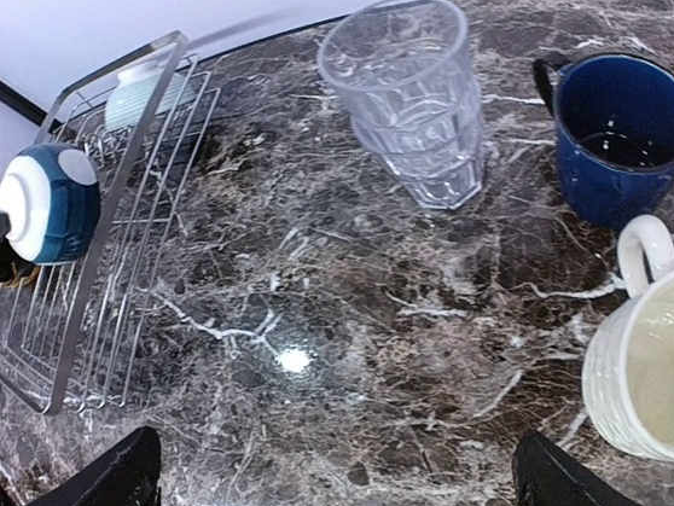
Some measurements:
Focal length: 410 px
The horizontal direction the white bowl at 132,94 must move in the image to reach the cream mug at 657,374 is right.
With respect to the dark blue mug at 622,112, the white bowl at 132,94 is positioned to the left in the frame.
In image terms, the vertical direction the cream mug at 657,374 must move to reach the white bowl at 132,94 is up.
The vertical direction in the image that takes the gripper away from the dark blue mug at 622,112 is down.
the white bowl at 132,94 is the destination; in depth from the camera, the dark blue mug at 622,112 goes farther
